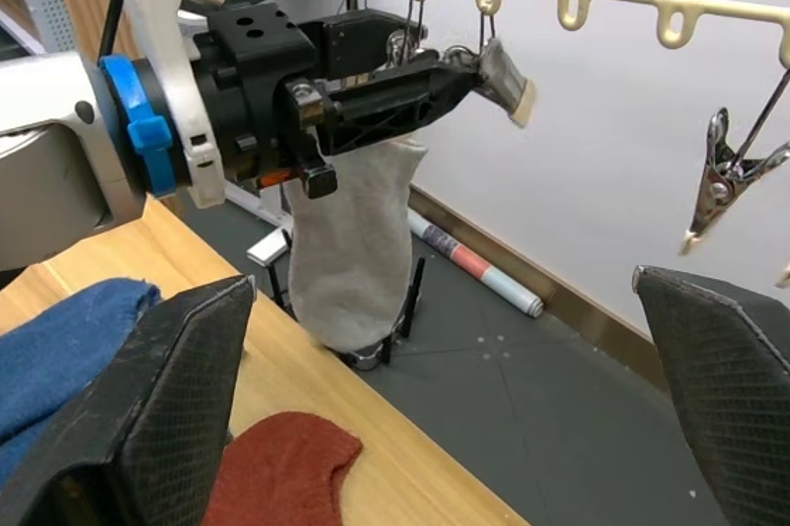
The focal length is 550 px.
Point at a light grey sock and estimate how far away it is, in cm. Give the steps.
Location: (350, 240)
Opposite edges: (292, 245), (412, 257)
Apparent size = √((412 - 292)² + (257 - 245)²) = 121 px
Actual size ≈ 7.5 cm
Distance from the camera = focal length · actual size / apparent size = 550 · 7.5 / 121 = 34.1 cm
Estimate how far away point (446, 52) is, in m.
0.220
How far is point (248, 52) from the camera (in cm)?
17.7
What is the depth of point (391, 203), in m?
0.298
